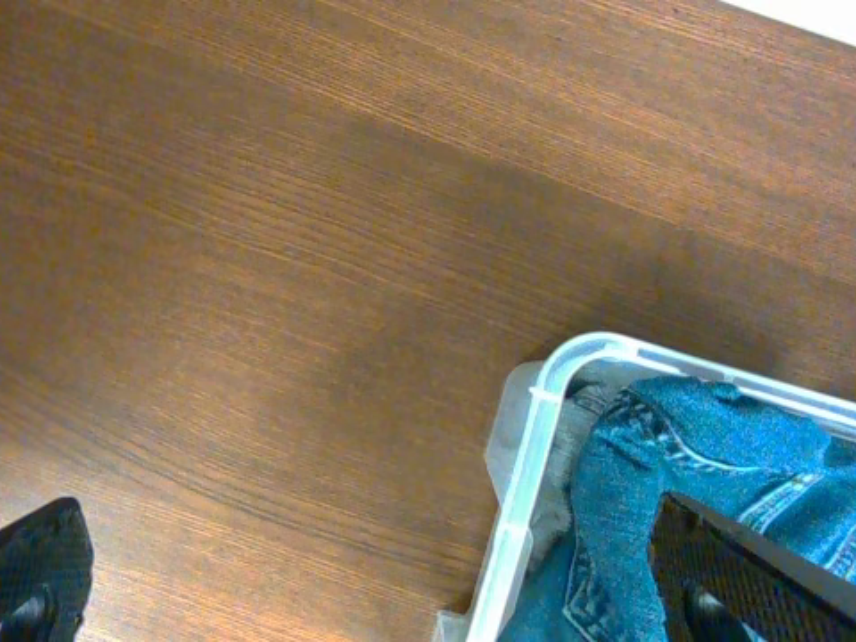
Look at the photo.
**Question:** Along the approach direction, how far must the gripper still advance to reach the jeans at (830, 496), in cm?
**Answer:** 13.5

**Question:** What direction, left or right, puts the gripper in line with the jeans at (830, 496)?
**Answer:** right

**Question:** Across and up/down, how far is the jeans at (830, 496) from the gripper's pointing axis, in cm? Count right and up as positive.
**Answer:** (21.4, -11.9)

